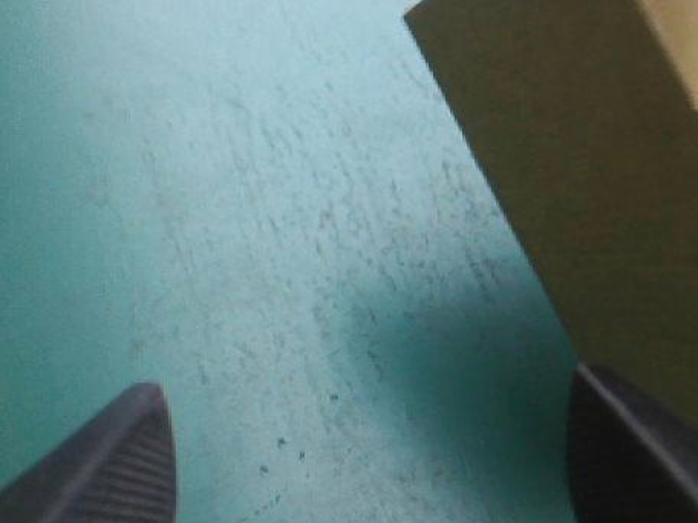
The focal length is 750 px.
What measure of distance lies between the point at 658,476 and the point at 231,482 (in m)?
0.261

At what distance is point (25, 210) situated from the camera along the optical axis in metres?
0.371

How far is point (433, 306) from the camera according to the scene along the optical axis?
371 mm

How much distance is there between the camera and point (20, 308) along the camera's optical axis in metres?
0.348

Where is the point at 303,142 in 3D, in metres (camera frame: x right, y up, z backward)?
(-0.024, 0.064, -0.405)

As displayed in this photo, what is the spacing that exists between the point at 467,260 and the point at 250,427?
0.136m

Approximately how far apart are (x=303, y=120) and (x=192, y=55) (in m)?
0.075

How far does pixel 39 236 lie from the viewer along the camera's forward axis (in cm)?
36.5

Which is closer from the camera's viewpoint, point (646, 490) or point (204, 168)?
point (646, 490)

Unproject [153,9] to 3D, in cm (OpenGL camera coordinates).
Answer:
(-11.3, 14.6, -43.6)

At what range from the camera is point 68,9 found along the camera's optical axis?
0.430 meters

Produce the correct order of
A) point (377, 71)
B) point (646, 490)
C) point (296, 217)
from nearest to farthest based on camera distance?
point (646, 490)
point (296, 217)
point (377, 71)

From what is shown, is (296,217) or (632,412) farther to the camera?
(296,217)

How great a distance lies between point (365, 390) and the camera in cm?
34.9

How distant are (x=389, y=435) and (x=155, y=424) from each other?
24.1 centimetres

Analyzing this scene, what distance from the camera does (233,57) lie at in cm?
42.6

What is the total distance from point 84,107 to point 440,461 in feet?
0.835

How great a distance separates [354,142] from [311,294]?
9.3 centimetres

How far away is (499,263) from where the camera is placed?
385mm

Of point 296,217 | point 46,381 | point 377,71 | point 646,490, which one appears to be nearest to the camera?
point 646,490

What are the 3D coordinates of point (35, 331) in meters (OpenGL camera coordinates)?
(-0.140, -0.031, -0.344)

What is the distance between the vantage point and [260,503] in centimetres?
32.3

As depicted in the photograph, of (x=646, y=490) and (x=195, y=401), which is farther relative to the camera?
(x=195, y=401)
